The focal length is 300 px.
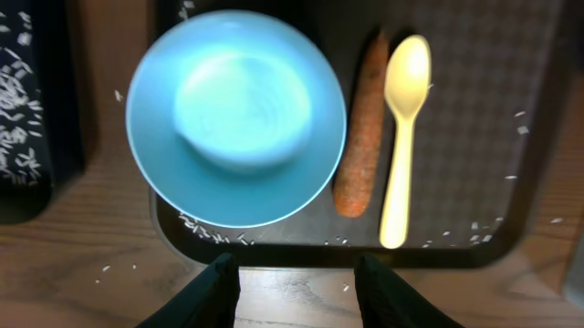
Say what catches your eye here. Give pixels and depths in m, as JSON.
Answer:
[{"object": "brown stick", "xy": [360, 128], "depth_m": 0.198}, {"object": "pale yellow spoon", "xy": [401, 137], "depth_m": 0.212}, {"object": "light-blue bowl", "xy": [237, 118], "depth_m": 0.206}]

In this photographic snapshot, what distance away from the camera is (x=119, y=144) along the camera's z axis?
20.5cm

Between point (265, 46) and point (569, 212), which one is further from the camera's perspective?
point (569, 212)

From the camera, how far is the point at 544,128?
233 millimetres

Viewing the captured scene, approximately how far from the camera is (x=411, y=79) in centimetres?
20.4

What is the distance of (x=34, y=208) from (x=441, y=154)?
0.926ft

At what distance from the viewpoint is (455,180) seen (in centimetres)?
23.8

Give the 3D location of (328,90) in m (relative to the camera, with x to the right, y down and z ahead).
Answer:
(0.020, -0.043, 0.172)

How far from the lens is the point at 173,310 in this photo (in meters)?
0.063

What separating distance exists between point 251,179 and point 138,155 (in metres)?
0.075

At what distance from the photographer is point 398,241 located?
23.6 centimetres

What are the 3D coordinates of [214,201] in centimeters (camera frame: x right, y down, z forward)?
(-5.0, 2.3, 18.5)

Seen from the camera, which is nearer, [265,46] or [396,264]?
[265,46]

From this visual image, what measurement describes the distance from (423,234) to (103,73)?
0.876 feet

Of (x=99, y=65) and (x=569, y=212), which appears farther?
(x=569, y=212)

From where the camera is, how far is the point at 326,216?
0.762ft

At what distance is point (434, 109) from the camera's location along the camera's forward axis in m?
0.223

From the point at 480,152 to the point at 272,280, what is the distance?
0.197 m
